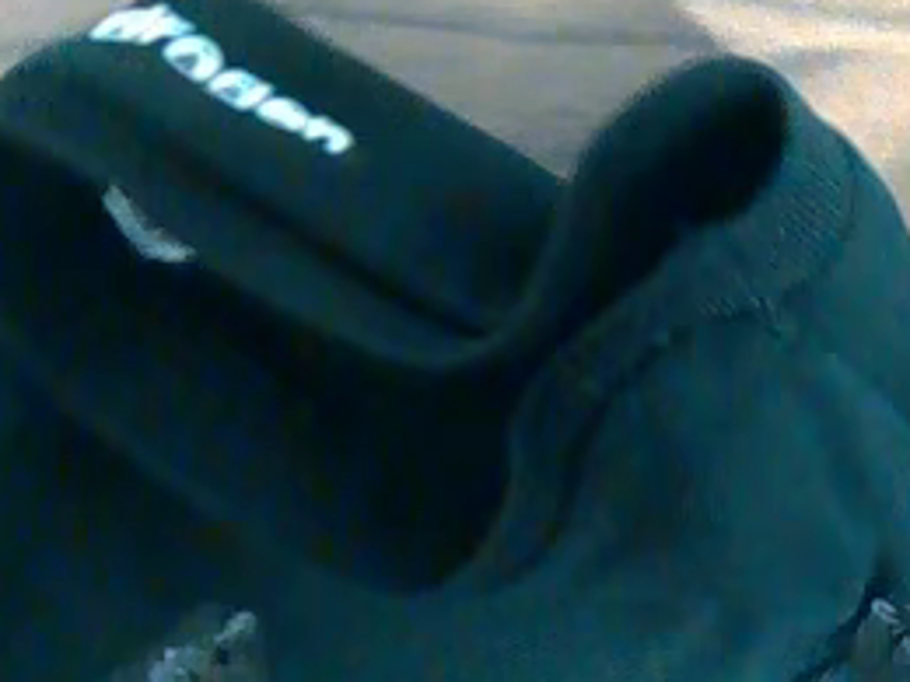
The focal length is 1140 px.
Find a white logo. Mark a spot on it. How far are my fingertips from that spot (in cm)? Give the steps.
Where the fingertips would meet: pixel (553, 659), depth ~ 9.5 cm
White logo: pixel (148, 26), depth ~ 15.4 cm
Ahead = object depth - fingertip depth = 15.4 - 9.5 = 5.9 cm
Right of the fingertips ~ -5.6 cm
Down from the fingertips ~ -6.5 cm
Straight-line distance = sqrt(ahead**2 + right**2 + down**2) = sqrt(5.9**2 + (-5.6)**2 + (-6.5)**2) = 10.4 cm
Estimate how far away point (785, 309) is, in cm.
15.5
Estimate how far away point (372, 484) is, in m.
0.15
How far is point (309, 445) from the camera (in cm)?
15.1
